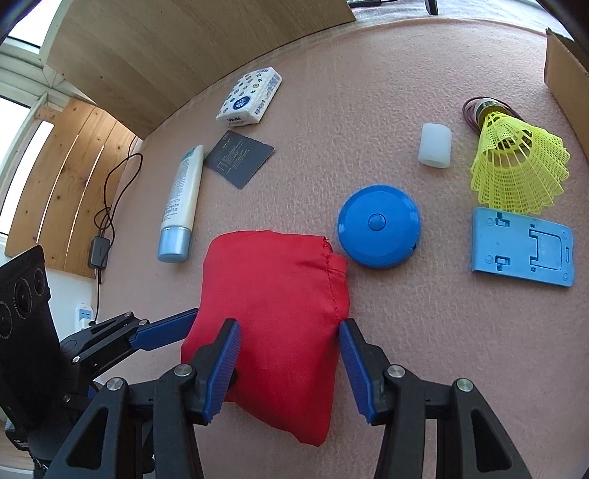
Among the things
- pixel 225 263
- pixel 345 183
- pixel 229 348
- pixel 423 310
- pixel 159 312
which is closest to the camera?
pixel 229 348

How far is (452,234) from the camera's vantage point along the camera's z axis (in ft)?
0.400

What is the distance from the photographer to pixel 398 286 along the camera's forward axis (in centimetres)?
13.1

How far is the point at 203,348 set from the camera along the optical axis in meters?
0.085

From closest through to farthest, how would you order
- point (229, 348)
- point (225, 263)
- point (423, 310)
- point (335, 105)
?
point (229, 348) < point (423, 310) < point (225, 263) < point (335, 105)

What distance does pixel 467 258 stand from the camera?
11.3 cm

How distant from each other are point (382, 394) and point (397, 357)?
6.6cm

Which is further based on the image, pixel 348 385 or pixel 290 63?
pixel 290 63

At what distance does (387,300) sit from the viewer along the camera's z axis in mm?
131

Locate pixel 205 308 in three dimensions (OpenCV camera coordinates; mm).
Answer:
(-52, 39, 130)

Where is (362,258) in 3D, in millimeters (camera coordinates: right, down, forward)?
(39, 11, 134)

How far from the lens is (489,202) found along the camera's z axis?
4.11 inches

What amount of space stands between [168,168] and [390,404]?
1.333ft

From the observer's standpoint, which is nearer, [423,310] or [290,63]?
[423,310]

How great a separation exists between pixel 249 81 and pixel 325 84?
0.093 metres

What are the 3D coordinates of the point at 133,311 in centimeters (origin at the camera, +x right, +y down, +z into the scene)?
(-23.9, 10.1, 28.8)

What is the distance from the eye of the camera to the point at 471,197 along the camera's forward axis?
0.121 metres

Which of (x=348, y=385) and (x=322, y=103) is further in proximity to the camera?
(x=322, y=103)

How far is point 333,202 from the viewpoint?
0.561 feet

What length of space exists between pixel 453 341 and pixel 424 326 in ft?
0.065

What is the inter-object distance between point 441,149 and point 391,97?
0.254 feet

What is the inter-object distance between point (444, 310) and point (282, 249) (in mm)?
99

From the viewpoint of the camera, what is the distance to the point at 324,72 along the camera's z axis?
0.744 feet
